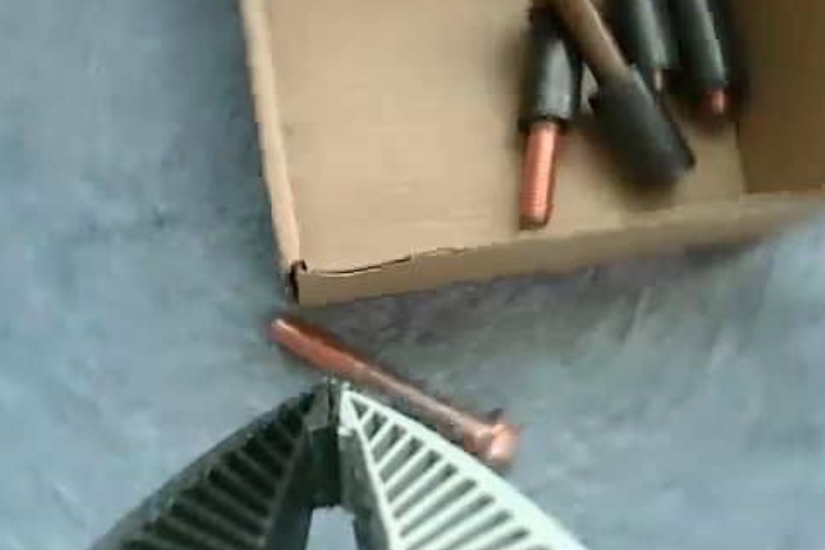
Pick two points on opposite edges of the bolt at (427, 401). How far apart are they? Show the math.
Physical span ≈ 7.8 cm
Opposite edges: (278, 318), (514, 450)
Span in the image = √((514 − 278)² + (450 − 318)²) = 270 px
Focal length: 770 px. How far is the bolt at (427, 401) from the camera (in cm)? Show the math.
Depth = focal length × physical span ÷ span in the image = 770 × 7.8 ÷ 270 = 22.2 cm
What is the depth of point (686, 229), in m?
0.20
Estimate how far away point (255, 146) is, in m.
0.24
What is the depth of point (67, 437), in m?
0.22
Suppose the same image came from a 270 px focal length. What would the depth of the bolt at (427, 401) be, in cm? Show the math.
Depth = focal length × physical span ÷ span in the image = 270 × 7.8 ÷ 270 = 7.8 cm
